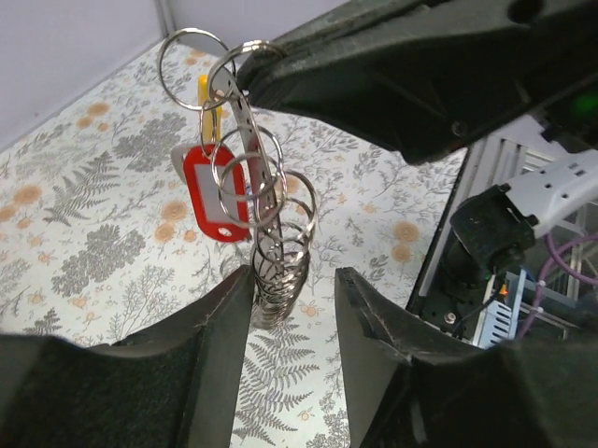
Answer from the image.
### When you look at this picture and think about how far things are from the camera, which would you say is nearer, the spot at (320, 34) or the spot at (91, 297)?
the spot at (320, 34)

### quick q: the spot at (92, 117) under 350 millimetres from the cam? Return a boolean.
false

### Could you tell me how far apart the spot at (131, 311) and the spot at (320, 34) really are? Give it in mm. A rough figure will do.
roughly 464 millimetres

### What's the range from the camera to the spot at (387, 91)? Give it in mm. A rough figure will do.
roughly 135 millimetres

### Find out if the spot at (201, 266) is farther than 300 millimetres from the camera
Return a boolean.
true

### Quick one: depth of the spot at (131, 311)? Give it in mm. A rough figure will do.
roughly 471 millimetres

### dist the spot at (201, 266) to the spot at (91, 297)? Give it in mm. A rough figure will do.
roughly 148 millimetres

